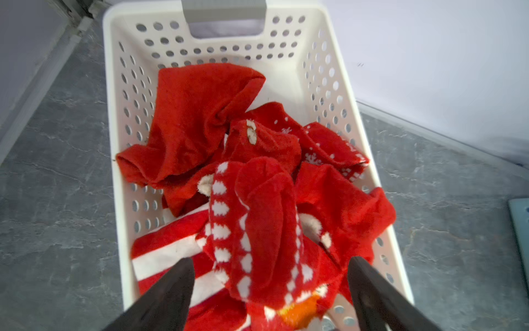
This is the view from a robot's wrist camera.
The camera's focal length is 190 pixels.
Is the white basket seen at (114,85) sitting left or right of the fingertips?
From what I can see, left.
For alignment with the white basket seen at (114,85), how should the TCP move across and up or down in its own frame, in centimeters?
Shift 12.0 cm to the left and 7.3 cm up.
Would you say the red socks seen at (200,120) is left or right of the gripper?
Left, as far as I can tell.
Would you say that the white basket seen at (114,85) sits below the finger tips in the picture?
No.
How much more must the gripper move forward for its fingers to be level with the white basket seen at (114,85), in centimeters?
Close to 9.5 cm.
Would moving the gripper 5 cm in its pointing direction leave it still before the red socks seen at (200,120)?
yes
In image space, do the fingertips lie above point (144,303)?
Yes.
